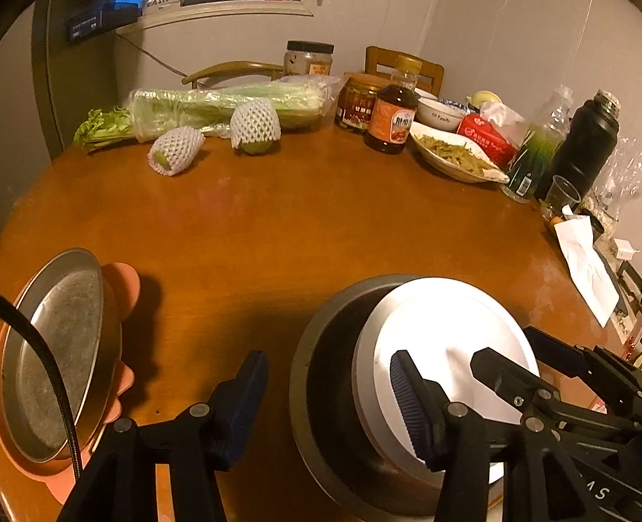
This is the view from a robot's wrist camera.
Figure out whether the bright steel bowl at (445, 325) or the spot at pixel (175, 100) is nearer the camera.
The bright steel bowl at (445, 325)
Checking: how far is the spot at pixel (268, 137) from my camera right now (millimetres)?
~292 millimetres
So is the round wooden table at (289, 222) further from the camera than 400 millimetres, would you say?
No
Checking: how far is the bright steel bowl at (445, 325) from the green bottle at (536, 151) (millimetres)?
~381 millimetres
What's the length of the vector from the spot at pixel (377, 116) to the sauce bottle at (389, 119) (millimetres)?
~21 millimetres
Distance of the pink plate at (126, 285) from the lens (millimetres)?
~138 millimetres
Check: the green bottle at (536, 151) nearer than 100 millimetres to camera?
No
